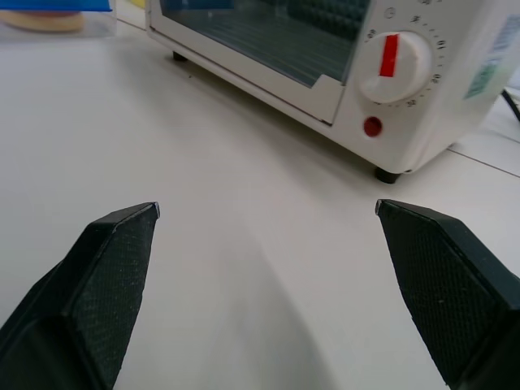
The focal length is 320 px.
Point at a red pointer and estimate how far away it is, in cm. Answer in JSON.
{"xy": [393, 63], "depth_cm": 17.7}
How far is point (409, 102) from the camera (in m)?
0.185
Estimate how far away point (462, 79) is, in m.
0.180
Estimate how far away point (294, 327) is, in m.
0.134
